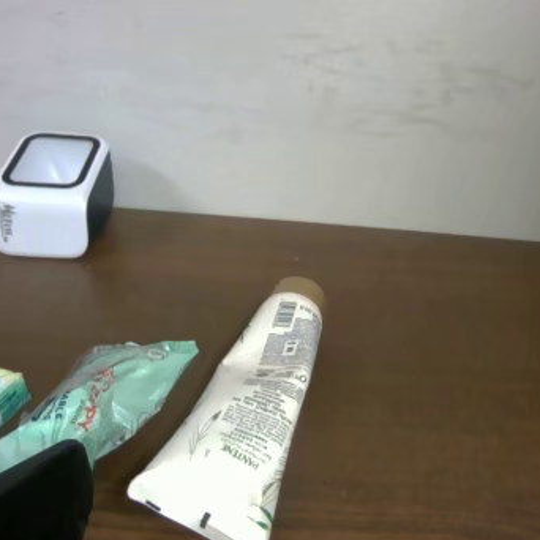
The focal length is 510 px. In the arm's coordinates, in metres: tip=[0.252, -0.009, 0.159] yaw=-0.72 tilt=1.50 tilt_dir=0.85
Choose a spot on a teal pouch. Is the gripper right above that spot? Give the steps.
Teal pouch: pixel (108, 397)
Where the gripper would land: below the picture
Error right in the picture ≈ -0.122 m
Error up in the picture ≈ 0.151 m
Picture right, in the arm's axes = (cos(yaw), sin(yaw)) = (cos(-0.72), sin(-0.72)) = (0.752, -0.659)
Picture up, in the arm's axes = (-sin(yaw), cos(yaw)) = (0.659, 0.752)
Move = error right * picture right + error up * picture up = -0.122 * (0.752, -0.659) + 0.151 * (0.659, 0.752) = (0.008, 0.194) m
Target = tip + move = (0.252, -0.009) + (0.008, 0.194) = (0.260, 0.185) m
Length of the move = sqrt(0.008^2 + 0.194^2) = 0.194 m
Lined up (within 0.02 m)? 0.194 >= 0.02, so no
